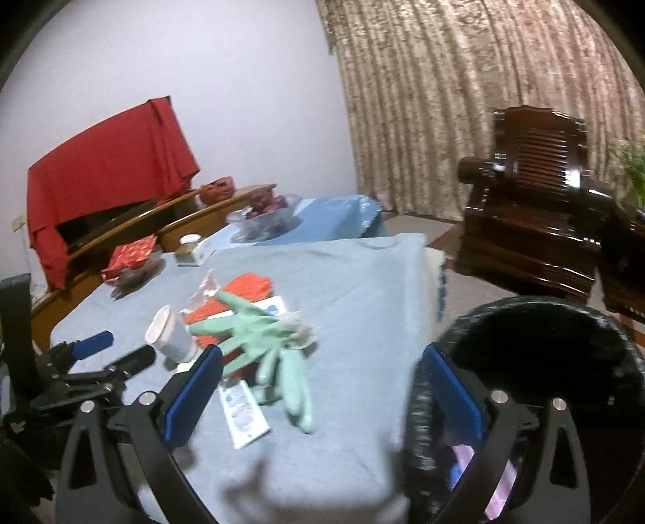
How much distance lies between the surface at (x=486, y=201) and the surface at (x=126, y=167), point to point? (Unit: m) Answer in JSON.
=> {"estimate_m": 2.010}
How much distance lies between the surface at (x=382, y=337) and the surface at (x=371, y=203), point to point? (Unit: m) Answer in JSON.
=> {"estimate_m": 0.858}
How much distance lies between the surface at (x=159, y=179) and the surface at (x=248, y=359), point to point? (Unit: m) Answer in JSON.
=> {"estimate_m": 1.410}
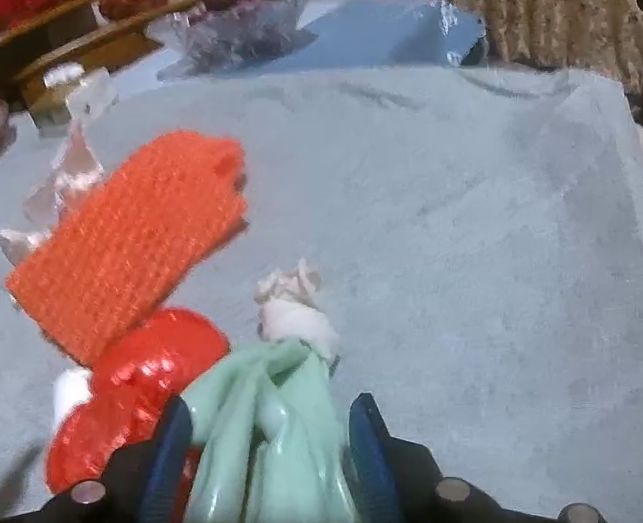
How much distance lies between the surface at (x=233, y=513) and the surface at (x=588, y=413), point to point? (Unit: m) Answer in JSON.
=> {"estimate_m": 0.123}
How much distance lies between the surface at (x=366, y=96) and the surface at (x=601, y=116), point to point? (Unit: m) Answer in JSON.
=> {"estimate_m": 0.192}
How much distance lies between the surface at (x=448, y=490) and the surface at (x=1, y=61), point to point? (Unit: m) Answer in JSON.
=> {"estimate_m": 1.397}
